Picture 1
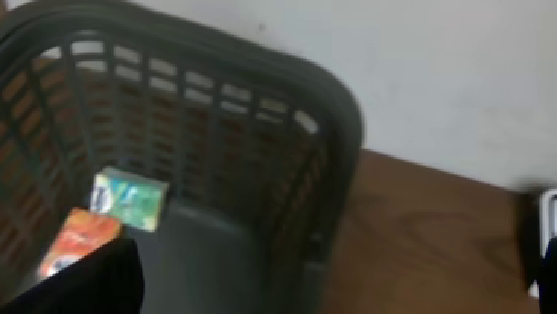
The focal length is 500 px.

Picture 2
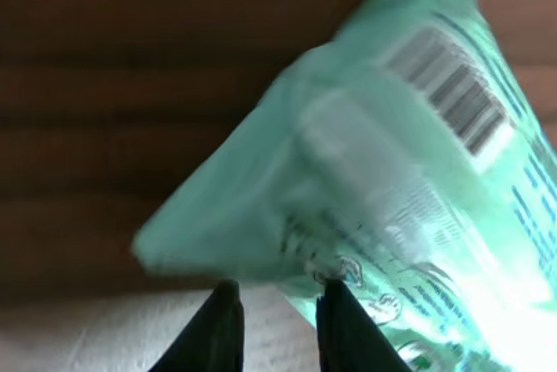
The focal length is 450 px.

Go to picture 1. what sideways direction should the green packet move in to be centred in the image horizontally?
right
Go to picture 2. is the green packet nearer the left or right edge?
right
